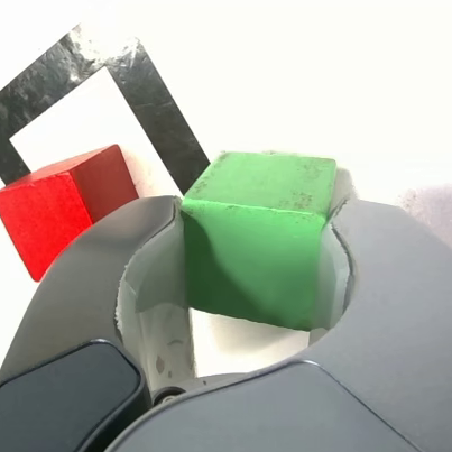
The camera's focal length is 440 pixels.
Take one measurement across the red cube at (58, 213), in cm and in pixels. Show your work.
Actual span ≈ 5.4 cm
Edge pixels: (11, 238), (130, 178)
Span in pixels = √((130 - 11)² + (238 - 178)²) = 133 px
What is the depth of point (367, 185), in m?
0.163
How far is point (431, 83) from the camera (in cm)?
14.3
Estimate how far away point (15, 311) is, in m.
0.249
